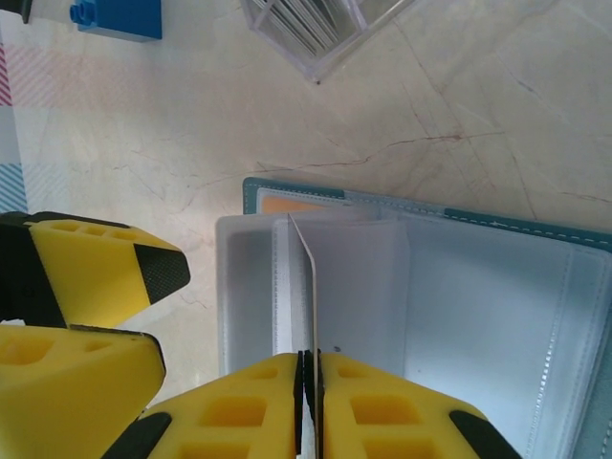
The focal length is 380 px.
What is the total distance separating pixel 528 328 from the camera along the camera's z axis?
11.5 cm

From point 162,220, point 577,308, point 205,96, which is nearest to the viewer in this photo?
point 577,308

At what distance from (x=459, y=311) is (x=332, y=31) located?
4.25 inches

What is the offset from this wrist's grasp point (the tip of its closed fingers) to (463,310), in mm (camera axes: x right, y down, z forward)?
(55, -7, 37)

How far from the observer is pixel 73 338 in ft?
0.298

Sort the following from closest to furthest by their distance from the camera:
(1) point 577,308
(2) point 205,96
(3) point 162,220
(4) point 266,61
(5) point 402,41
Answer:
(1) point 577,308 < (5) point 402,41 < (4) point 266,61 < (2) point 205,96 < (3) point 162,220

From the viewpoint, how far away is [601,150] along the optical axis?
99 mm

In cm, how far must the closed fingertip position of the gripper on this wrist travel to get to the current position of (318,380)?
1.9

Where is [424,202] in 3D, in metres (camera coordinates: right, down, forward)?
(0.044, -0.010, 0.136)

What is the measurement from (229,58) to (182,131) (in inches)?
2.47

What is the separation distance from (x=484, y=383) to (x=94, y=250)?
15.6 cm

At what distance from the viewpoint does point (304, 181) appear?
17.4 centimetres

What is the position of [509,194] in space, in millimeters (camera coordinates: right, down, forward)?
(65, -11, 116)

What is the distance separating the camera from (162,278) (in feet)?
0.531

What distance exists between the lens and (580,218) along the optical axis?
105 millimetres

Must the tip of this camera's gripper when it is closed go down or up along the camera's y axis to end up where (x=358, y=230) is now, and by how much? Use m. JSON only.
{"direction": "up", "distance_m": 0.035}

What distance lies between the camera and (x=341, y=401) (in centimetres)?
6.6

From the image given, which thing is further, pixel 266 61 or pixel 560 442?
pixel 266 61

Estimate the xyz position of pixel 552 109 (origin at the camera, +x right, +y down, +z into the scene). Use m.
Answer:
(0.071, -0.034, 0.105)

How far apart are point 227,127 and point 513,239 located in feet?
0.496

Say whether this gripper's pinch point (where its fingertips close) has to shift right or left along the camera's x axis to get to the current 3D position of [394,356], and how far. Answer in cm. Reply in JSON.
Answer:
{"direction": "right", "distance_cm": 3.5}

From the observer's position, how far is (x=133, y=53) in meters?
0.263

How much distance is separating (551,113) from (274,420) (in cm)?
10.8

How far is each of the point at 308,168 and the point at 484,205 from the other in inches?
3.04

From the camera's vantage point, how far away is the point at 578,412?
4.36 inches

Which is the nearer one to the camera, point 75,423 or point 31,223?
point 75,423

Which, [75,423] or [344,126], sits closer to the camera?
[75,423]
